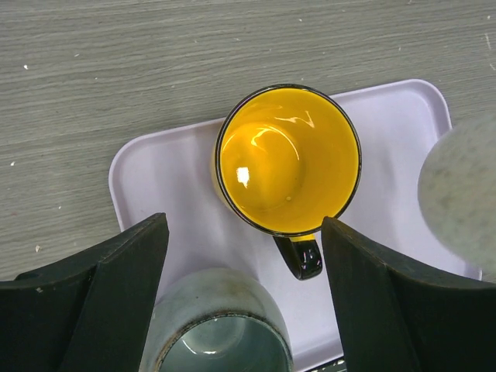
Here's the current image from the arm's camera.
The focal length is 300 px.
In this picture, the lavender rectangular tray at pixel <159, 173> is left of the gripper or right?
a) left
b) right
a) left
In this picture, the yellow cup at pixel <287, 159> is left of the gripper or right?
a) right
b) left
a) right
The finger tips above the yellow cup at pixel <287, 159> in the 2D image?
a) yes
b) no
b) no
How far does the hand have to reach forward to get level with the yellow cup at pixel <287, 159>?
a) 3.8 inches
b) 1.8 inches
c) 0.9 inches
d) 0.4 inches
a) 3.8 inches
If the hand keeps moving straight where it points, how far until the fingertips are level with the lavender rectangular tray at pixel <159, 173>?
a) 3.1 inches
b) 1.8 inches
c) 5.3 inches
a) 3.1 inches
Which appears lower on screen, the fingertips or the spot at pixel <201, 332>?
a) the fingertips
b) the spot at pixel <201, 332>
b) the spot at pixel <201, 332>
